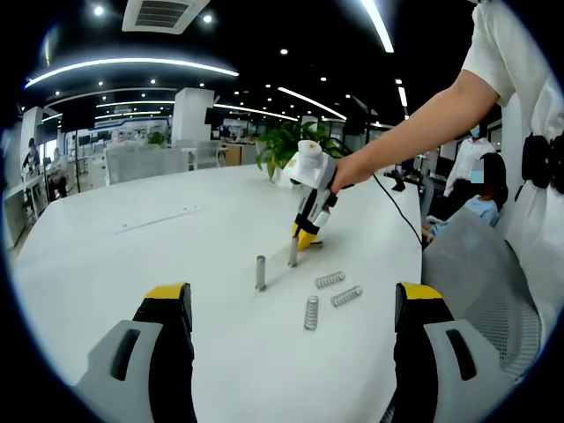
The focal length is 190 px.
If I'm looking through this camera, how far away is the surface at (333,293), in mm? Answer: 265 mm, roughly.
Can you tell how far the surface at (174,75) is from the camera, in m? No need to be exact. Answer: The camera is 3.33 m from the surface at (174,75).
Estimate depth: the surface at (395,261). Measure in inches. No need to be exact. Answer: Around 14 in.
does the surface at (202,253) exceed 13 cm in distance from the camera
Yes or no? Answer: yes
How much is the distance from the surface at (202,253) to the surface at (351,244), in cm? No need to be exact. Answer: 32 cm or so.
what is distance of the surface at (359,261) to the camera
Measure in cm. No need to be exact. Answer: 35 cm.
